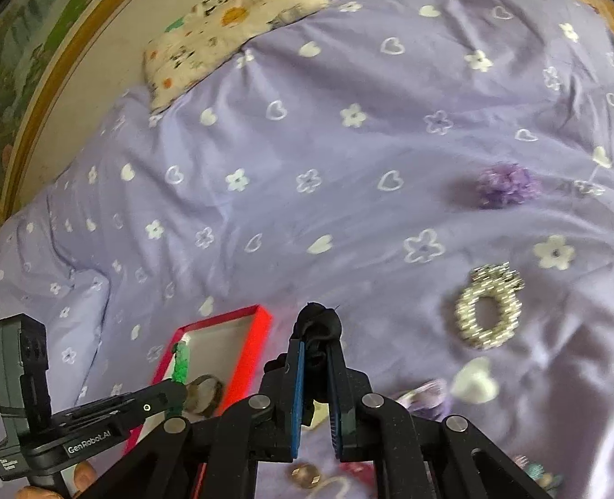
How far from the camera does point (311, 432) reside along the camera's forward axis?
0.644 feet

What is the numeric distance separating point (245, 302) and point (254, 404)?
33.1 centimetres

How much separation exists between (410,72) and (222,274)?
1.536 feet

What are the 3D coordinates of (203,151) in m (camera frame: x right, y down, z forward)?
(-0.203, -0.198, 0.499)

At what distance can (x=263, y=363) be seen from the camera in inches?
11.38

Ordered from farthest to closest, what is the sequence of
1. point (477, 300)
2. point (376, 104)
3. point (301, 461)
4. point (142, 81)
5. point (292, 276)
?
point (142, 81), point (376, 104), point (292, 276), point (477, 300), point (301, 461)

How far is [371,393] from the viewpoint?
0.08m

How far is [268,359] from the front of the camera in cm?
29.1

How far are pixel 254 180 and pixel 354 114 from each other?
0.22 metres

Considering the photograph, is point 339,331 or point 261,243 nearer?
point 339,331

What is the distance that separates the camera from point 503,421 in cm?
12.1

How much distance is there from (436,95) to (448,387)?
40.1cm

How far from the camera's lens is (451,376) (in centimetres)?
17.0

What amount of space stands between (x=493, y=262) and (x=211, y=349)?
14.59 inches

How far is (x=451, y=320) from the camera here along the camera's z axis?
0.659 ft

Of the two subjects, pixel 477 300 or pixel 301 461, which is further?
pixel 477 300

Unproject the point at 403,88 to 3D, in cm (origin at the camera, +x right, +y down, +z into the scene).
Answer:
(14.9, -25.7, 36.6)

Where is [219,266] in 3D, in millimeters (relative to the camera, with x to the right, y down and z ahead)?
(-164, 29, 498)

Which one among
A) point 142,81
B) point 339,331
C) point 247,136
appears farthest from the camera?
point 142,81

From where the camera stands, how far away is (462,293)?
0.21 metres

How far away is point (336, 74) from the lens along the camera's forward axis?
1.307 ft

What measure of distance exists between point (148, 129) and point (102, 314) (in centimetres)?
55.7

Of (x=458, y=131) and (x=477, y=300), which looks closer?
(x=477, y=300)
